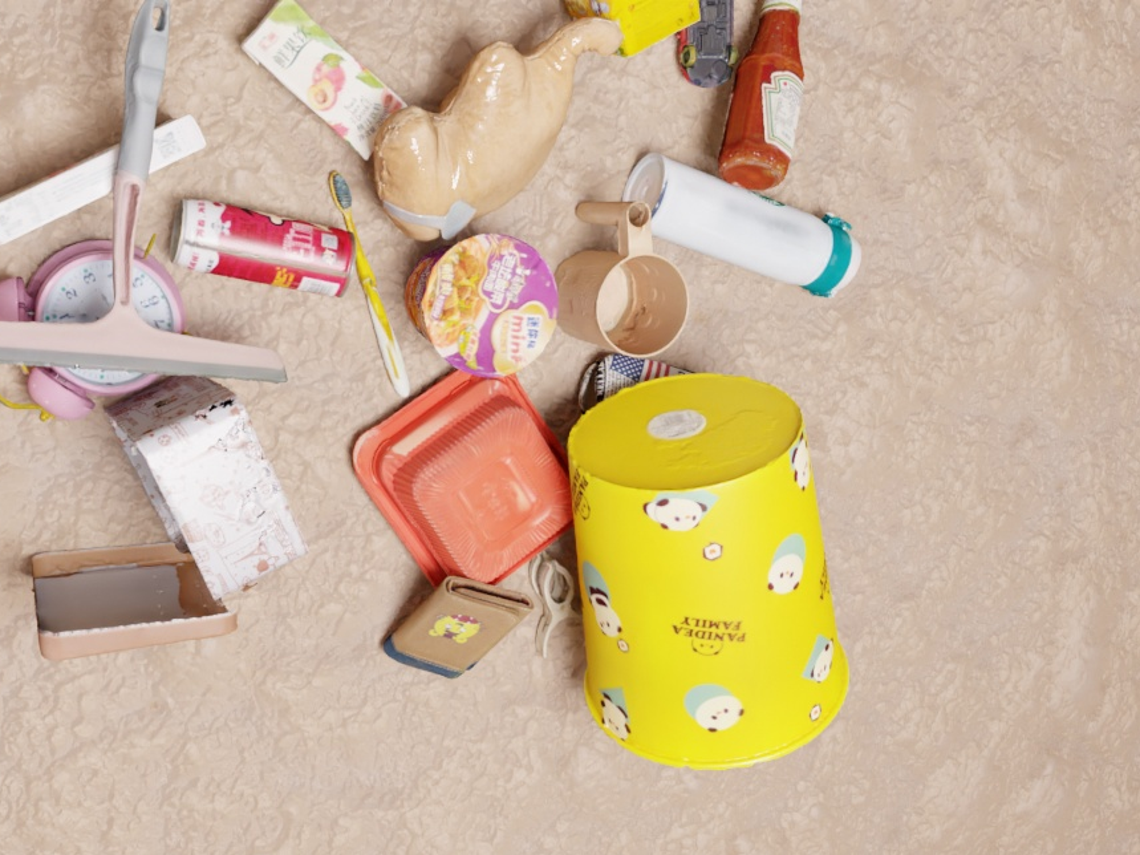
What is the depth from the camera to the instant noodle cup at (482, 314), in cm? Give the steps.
Opposite edges: (406, 305), (558, 305)
True size across the view ≈ 12.2 cm
Apparent size = 558 − 406 = 152 px
Focal length ≈ 1220 px
Distance = focal length × true size ÷ apparent size = 1220 × 12.2 ÷ 152 = 97.9 cm
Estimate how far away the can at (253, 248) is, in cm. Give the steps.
Opposite edges: (177, 230), (353, 263)
True size across the view ≈ 13.6 cm
Apparent size = √((353 − 177)² + (263 − 230)²) = 179 px
Distance = focal length × true size ÷ apparent size = 1220 × 13.6 ÷ 179 = 92.7 cm
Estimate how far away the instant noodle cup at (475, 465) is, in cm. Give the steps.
Opposite edges: (415, 395), (529, 561)
True size across the view ≈ 17.0 cm
Apparent size = √((529 − 415)² + (561 − 395)²) = 201 px
Distance = focal length × true size ÷ apparent size = 1220 × 17.0 ÷ 201 = 103.2 cm
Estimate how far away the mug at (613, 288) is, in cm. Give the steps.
Opposite edges: (623, 201), (624, 355)
True size across the view ≈ 12.8 cm
Apparent size = √((624 − 623)² + (355 − 201)²) = 154 px
Distance = focal length × true size ÷ apparent size = 1220 × 12.8 ÷ 154 = 101.4 cm
